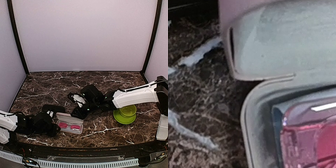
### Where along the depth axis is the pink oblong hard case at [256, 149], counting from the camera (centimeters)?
9.2cm

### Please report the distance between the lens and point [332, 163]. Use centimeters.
8.6cm

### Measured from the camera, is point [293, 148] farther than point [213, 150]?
nope

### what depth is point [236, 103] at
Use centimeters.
11.1cm

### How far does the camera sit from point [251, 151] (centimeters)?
9.2cm

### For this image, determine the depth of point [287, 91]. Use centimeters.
9.6cm

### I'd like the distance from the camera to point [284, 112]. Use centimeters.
8.9cm

